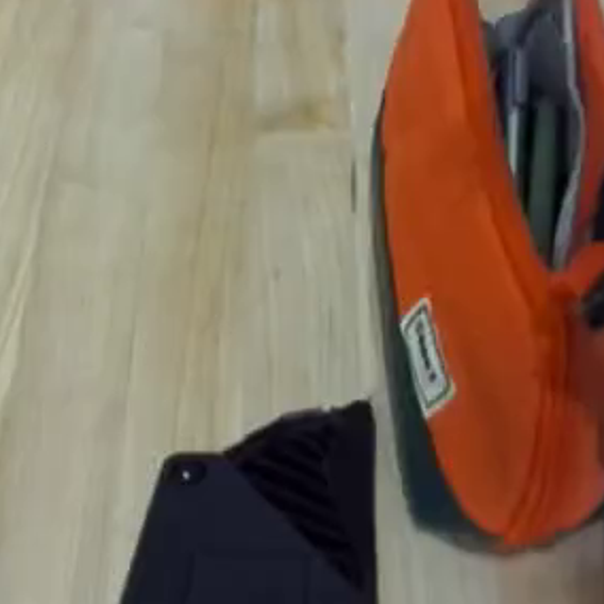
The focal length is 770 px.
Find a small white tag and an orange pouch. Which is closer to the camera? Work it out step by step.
Small white tag: pixel (434, 386), depth ≈ 25.4 cm
Orange pouch: pixel (505, 375), depth ≈ 22.1 cm
Depths: 22.1 < 25.4
Closer: orange pouch
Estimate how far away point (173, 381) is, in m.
0.31
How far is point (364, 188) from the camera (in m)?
0.35
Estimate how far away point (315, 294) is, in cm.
32.6
